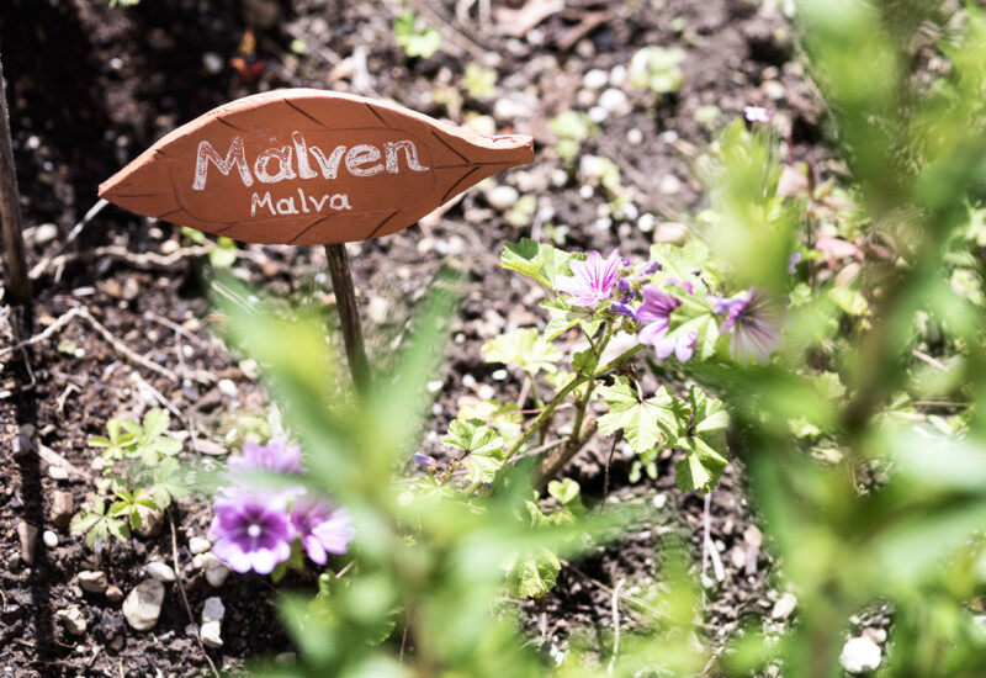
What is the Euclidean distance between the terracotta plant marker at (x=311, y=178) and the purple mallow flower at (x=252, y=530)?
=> 0.202 metres.
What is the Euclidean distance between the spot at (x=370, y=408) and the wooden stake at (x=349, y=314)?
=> 0.346 metres.
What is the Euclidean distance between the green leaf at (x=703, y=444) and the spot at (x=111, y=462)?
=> 0.372 metres.
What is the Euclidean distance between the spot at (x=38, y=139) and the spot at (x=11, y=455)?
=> 0.256 metres.
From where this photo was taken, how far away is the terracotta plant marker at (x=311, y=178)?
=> 0.651 metres.
